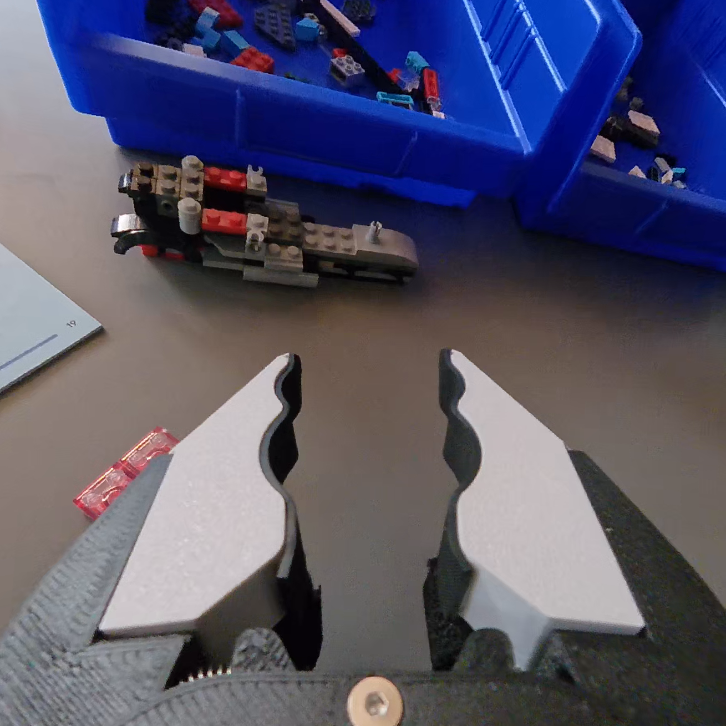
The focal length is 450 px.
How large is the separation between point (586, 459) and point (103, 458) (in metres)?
0.144

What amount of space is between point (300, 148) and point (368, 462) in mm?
143

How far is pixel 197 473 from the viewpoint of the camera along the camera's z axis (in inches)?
3.41

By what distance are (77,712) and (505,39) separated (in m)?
0.316

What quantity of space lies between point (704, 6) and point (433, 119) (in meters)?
0.360

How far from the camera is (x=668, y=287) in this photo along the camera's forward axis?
0.302 meters

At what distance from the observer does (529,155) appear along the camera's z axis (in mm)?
228

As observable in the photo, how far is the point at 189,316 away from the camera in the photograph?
7.31 inches

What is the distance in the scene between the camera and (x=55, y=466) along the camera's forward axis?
5.58 inches

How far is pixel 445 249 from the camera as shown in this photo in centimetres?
25.4

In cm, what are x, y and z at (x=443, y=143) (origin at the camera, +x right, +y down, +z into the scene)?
(3.8, -10.0, 21.8)

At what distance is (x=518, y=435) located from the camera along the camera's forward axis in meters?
0.095

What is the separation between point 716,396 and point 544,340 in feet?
0.381

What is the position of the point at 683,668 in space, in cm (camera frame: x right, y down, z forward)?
(4.1, 3.9, 5.3)

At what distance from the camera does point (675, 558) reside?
0.220 feet

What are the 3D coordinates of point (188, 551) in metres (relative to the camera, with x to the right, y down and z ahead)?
(-0.028, 0.031, 0.071)

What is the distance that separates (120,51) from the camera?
17.7 cm

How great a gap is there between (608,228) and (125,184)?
0.824 ft
